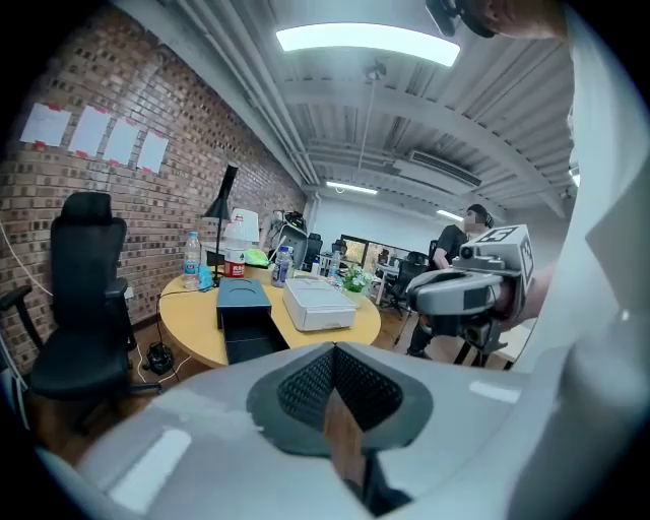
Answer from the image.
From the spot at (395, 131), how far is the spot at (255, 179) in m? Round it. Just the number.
2.2
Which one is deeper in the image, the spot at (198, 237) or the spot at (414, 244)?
spot at (414, 244)
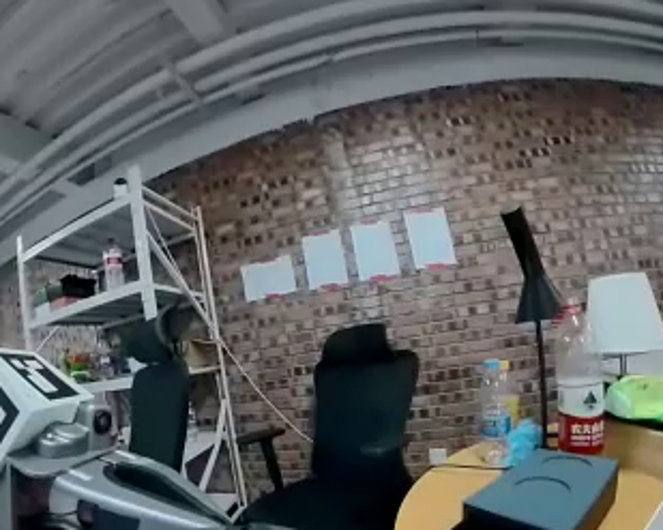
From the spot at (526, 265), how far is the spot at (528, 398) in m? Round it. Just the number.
1.2
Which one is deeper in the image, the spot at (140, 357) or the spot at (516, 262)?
spot at (516, 262)
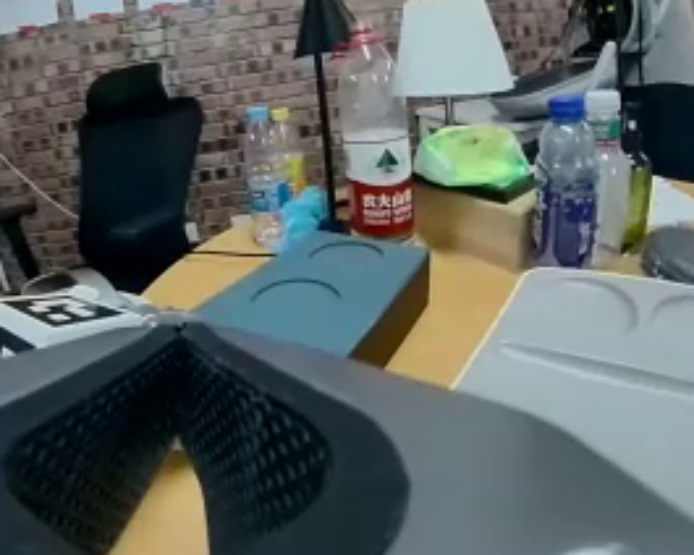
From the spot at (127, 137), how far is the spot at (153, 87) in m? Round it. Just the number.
0.2
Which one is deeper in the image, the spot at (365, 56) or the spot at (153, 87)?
spot at (153, 87)
